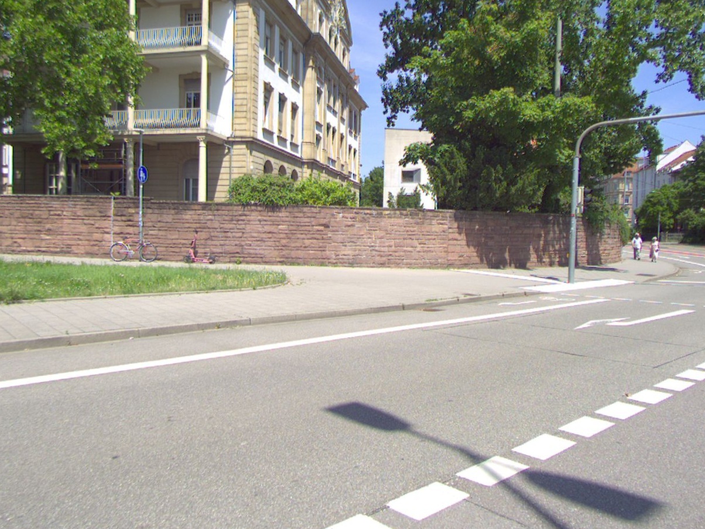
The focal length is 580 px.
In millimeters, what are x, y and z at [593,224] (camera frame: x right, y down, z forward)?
(11707, -1890, 29522)

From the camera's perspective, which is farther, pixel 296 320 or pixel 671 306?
pixel 671 306

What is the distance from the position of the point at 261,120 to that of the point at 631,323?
2787 cm

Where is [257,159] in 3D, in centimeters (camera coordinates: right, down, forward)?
(-568, -607, 3422)

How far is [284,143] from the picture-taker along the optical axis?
3974cm

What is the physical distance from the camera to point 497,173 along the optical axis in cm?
2292

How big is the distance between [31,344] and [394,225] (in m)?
16.7

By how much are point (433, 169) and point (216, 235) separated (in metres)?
9.50

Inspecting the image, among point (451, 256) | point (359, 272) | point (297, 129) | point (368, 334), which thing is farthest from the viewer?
point (297, 129)

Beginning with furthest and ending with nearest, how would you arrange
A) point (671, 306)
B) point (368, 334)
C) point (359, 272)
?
point (359, 272), point (671, 306), point (368, 334)

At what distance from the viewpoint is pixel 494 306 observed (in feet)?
43.3

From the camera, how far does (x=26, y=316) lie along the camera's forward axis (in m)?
8.58

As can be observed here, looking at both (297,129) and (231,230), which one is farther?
(297,129)

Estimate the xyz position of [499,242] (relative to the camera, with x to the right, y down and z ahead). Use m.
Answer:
(6.12, -0.90, 25.12)

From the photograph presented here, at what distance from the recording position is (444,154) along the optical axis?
946 inches

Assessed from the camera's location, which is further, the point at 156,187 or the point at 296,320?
the point at 156,187

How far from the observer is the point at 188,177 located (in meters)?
34.1

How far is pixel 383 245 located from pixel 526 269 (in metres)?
5.96

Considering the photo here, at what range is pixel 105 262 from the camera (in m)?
17.9

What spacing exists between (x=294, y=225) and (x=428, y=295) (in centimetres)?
881

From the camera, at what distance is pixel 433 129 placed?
2535cm

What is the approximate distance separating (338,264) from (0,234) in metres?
13.2

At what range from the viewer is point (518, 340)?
28.7 feet
